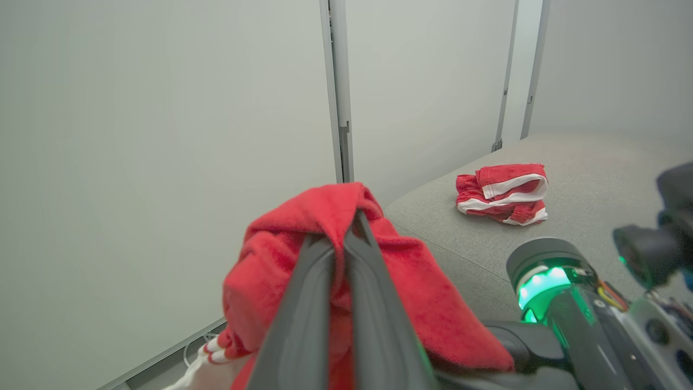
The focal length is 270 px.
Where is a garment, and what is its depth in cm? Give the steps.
Position in the image: (501, 193)
Edge pixels: (501, 165), (503, 222)
Size in the image = sqrt((503 - 501)^2 + (222 - 165)^2) = 57 px
Physical size: about 10.6 cm
Depth = focal length * physical size / size in the image = 270 * 10.6 / 57 = 50.2 cm
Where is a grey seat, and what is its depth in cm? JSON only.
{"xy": [602, 168], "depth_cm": 65.5}
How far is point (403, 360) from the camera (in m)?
0.050
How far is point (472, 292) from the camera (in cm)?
43.3
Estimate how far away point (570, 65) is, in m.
1.075
